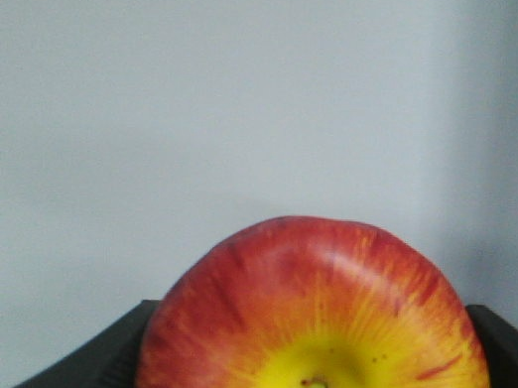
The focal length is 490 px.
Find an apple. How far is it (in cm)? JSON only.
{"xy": [314, 345], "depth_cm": 8.7}
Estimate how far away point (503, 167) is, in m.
0.172
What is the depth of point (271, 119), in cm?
17.9
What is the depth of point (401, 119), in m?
0.173
